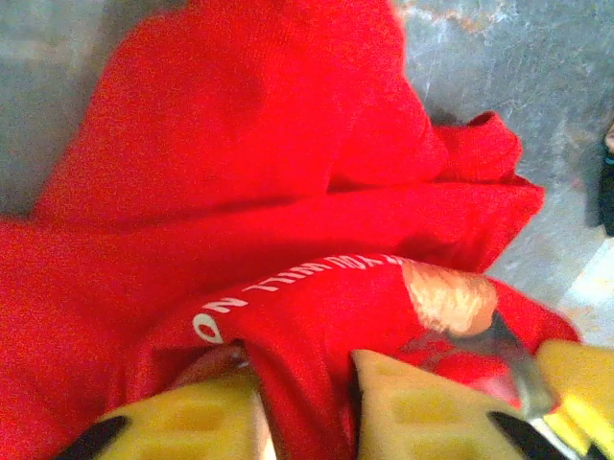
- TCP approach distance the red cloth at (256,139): 1.1 inches
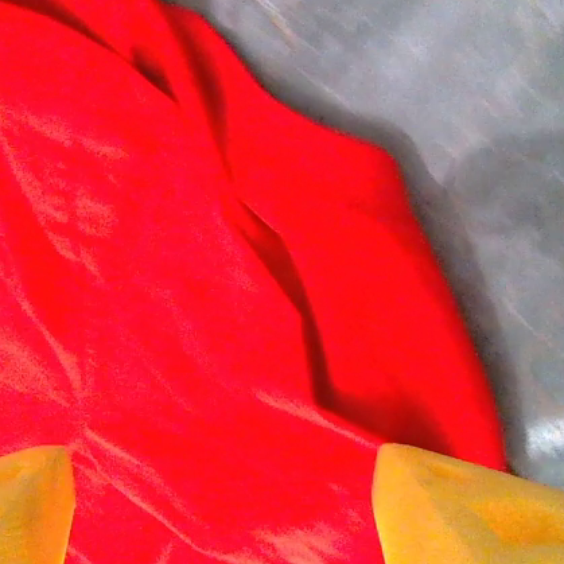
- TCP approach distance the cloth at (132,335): 5.1 inches
